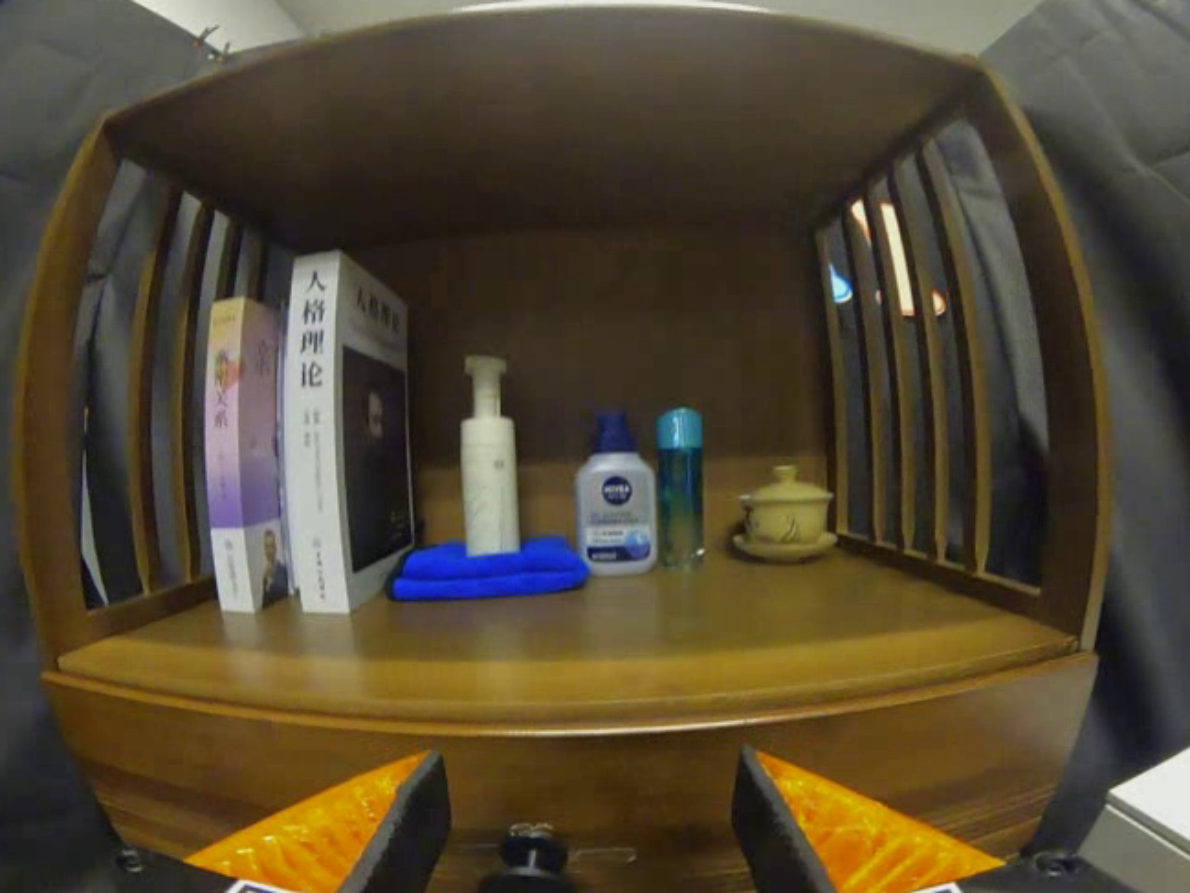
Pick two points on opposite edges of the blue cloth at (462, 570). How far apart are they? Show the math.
Actual span: about 12.9 cm
Opposite edges: (397, 576), (583, 561)
Span in pixels = sqrt((583 - 397)^2 + (576 - 561)^2) = 187 px
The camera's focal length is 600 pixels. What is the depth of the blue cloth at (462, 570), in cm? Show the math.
Distance from the camera = focal length * actual span / span in pixels = 600 * 12.9 / 187 = 41.4 cm
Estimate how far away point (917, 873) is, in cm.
7.9
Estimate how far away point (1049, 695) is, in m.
0.21
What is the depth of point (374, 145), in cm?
32.8
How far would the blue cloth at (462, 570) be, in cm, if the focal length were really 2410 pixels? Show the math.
Distance from the camera = focal length * actual span / span in pixels = 2410 * 12.9 / 187 = 166.3 cm
